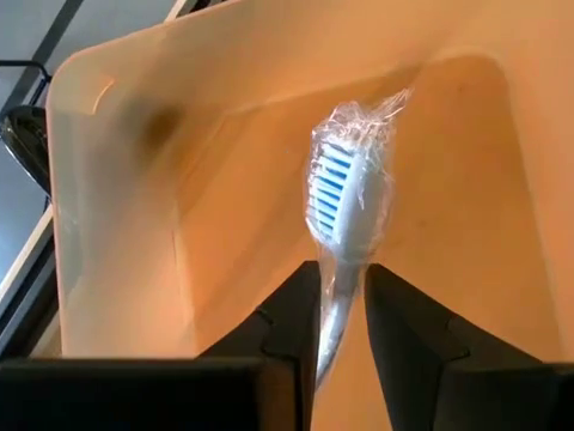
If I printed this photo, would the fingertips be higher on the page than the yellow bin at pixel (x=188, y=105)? No.
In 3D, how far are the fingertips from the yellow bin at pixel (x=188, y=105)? About 13.8 cm straight-line.
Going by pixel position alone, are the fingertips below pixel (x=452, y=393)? No.
